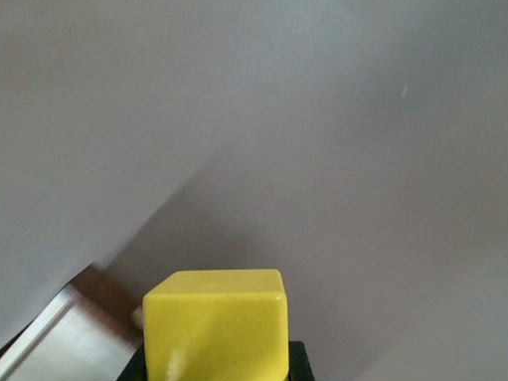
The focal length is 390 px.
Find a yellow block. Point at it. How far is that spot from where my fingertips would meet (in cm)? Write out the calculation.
Where the fingertips would meet: at (221, 359), depth ≈ 16.4 cm
Yellow block: at (217, 324), depth ≈ 13.1 cm
Forward = object depth - fingertip depth = 13.1 - 16.4 = -3.3 cm
Right of the fingertips ≈ 0.1 cm
Down from the fingertips ≈ -2.4 cm
Straight-line distance = √(forward² + right² + down²) = √((-3.3)² + 0.1² + (-2.4)²) = 4.1 cm
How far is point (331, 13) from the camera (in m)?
0.445
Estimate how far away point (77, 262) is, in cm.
47.3
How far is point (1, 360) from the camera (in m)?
0.318
